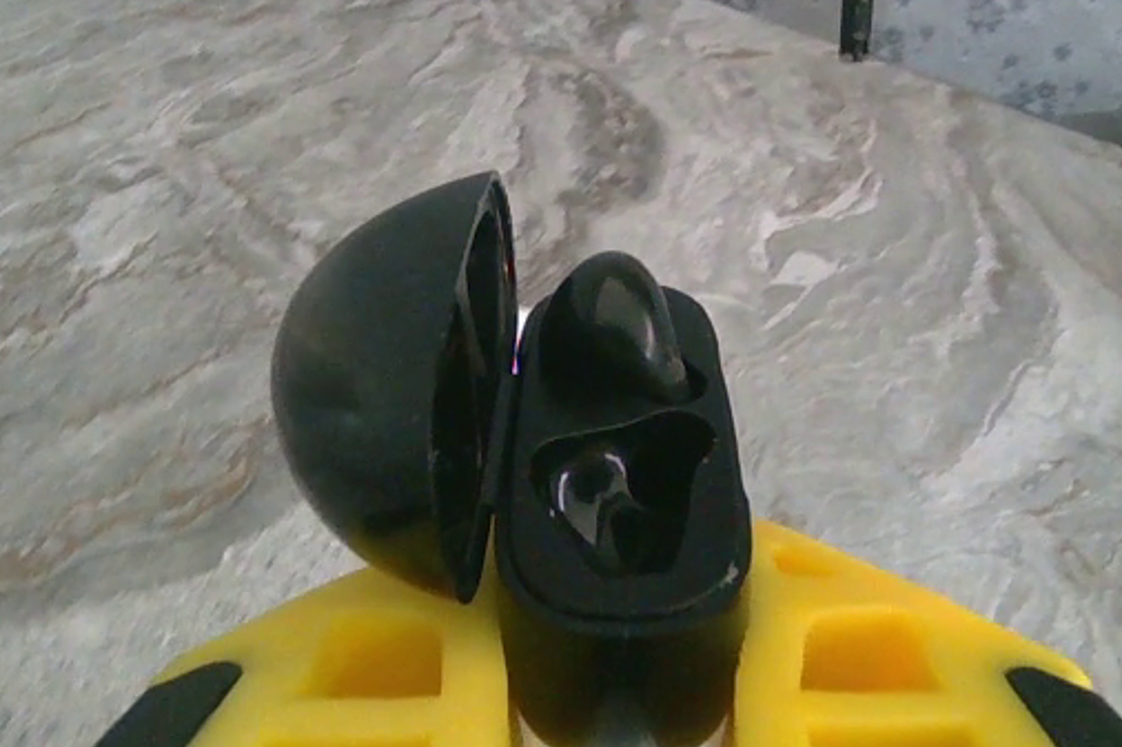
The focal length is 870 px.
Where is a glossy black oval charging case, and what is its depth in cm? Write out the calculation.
Location: (593, 455)
Endpoints: (342, 240), (740, 642)
Apparent size = sqrt((740 - 342)**2 + (642 - 240)**2) = 566 px
True size ~ 4.5 cm
Depth = focal length * true size / apparent size = 870 * 4.5 / 566 = 6.9 cm
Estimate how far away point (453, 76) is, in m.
0.461
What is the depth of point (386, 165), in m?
0.401
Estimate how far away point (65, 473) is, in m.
0.268
